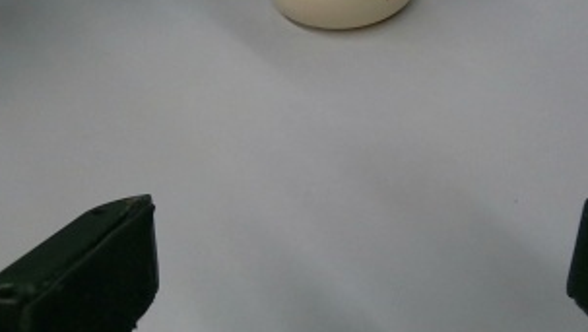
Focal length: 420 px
Which is at less depth: the surface at (51,208) or the surface at (4,111)?
Answer:
the surface at (51,208)
please estimate depth for the surface at (402,181)
Round it.
Answer:
approx. 19 centimeters
Distance of the surface at (443,49) from the lens? Round it.
Answer:
approx. 25 centimeters
